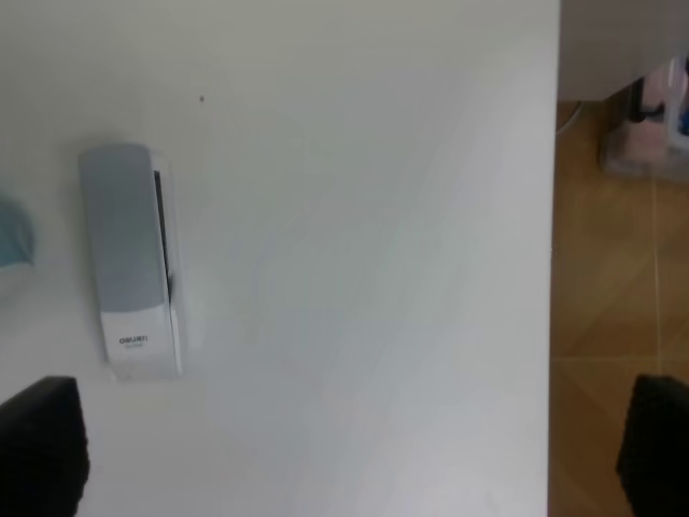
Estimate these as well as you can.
[request] Say the depth of the spot at pixel 36,193.
[reply] Its depth is about 0.420 meters.
[request] For this image, determine the depth of the spot at pixel 664,391.
[reply] The depth is 0.110 meters.
[request] Judge whether the spot at pixel 101,109 lies more than 1.1 meters away from the camera.
[reply] No.
